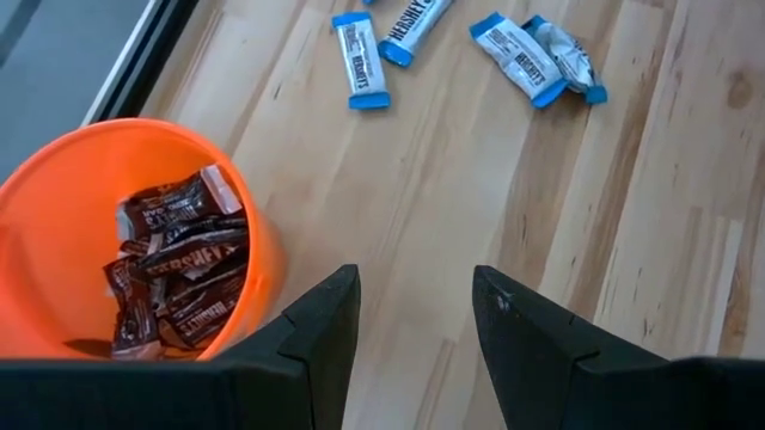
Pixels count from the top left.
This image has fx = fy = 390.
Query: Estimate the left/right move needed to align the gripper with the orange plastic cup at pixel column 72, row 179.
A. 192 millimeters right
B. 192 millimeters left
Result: B. 192 millimeters left
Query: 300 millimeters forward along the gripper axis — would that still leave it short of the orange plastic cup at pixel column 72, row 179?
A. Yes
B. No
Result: B. No
